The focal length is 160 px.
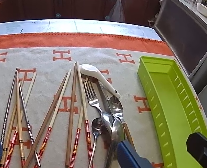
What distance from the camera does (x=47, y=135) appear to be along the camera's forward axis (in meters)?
0.250

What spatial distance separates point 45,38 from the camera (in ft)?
1.419

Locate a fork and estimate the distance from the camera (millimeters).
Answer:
(93,99), 323 millimeters

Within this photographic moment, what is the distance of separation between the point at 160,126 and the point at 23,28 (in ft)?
1.638

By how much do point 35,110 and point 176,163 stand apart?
280 mm

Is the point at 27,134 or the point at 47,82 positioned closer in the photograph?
the point at 27,134

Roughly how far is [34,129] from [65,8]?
99.1 centimetres

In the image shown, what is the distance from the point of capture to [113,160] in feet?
0.821

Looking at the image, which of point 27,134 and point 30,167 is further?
point 27,134

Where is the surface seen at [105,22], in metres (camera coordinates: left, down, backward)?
(-0.018, -0.233, -0.572)

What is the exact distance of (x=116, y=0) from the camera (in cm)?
103.3

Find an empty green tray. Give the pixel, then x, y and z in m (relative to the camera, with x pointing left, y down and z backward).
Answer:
(174,109), at (-0.175, 0.056, -0.352)

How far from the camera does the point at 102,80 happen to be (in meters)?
0.346

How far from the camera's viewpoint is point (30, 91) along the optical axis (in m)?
0.300

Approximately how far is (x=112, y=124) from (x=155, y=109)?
106mm

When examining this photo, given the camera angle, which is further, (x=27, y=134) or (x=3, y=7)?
(x=3, y=7)

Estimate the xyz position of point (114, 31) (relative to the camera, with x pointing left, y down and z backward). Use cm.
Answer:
(-4.7, -18.6, -53.9)

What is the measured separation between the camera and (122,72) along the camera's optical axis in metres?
0.397

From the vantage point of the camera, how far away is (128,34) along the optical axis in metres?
0.546

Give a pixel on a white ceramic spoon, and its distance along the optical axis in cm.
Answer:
(97, 76), 34.8 cm
